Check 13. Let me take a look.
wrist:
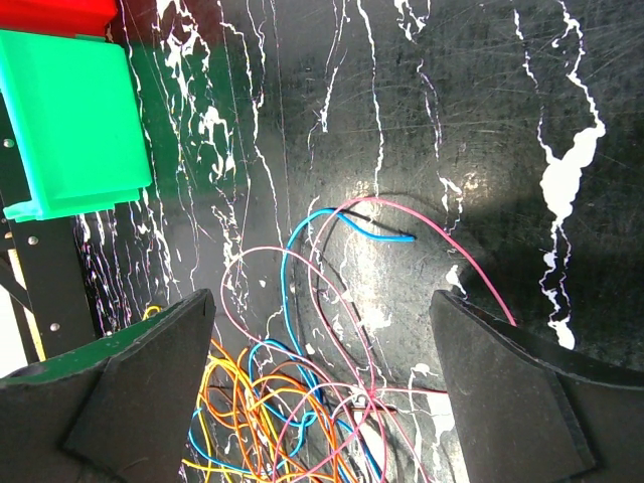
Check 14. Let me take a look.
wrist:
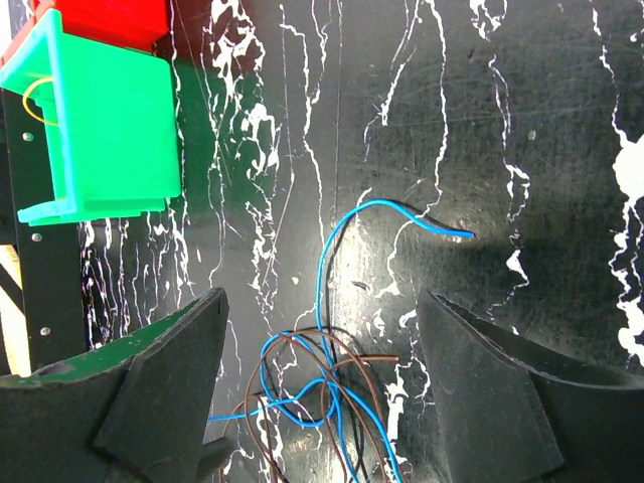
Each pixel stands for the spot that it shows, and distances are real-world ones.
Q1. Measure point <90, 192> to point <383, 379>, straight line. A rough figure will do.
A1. 209 millimeters.

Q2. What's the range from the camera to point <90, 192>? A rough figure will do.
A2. 245 millimeters.

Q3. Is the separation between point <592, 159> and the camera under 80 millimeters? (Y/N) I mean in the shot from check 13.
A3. N.

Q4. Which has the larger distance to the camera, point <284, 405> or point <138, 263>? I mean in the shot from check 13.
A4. Point <138, 263>.

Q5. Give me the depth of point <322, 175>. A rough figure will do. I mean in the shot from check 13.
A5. 185 millimeters.

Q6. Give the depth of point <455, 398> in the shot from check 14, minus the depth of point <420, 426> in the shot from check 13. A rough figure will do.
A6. -75 millimeters.

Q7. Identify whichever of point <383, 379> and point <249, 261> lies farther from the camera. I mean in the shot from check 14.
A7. Point <249, 261>.

